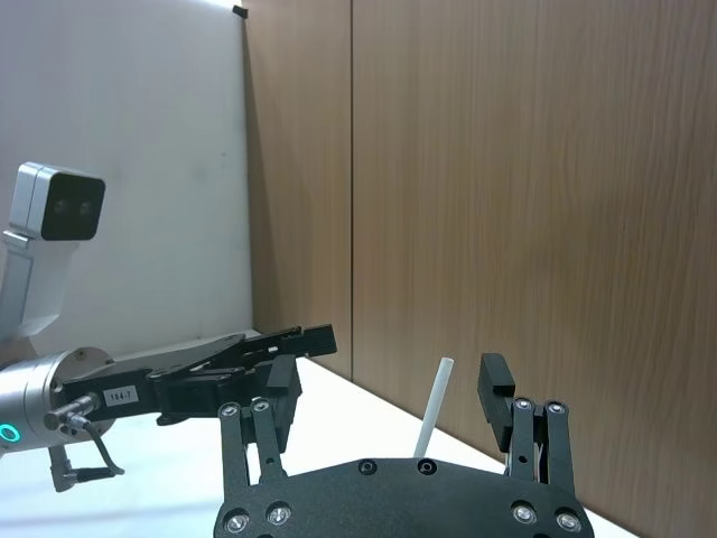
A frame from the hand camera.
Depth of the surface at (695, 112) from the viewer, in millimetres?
~333 mm.
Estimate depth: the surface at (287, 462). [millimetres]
~518 mm.
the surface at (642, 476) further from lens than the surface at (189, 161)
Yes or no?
No.
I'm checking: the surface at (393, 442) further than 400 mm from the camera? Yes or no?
Yes.
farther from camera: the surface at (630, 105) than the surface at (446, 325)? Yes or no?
No.
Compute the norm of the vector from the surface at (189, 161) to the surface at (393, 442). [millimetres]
~619 mm.
